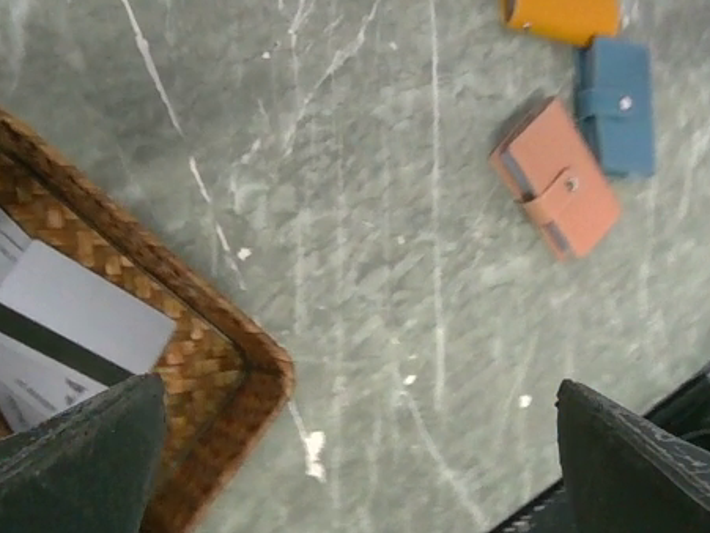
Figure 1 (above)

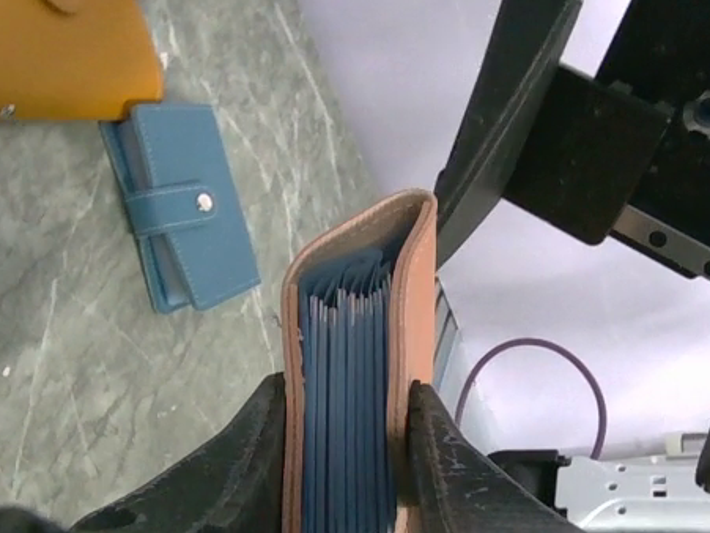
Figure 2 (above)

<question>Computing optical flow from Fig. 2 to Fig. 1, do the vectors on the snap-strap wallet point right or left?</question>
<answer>right</answer>
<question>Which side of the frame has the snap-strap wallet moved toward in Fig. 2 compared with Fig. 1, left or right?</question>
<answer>left</answer>
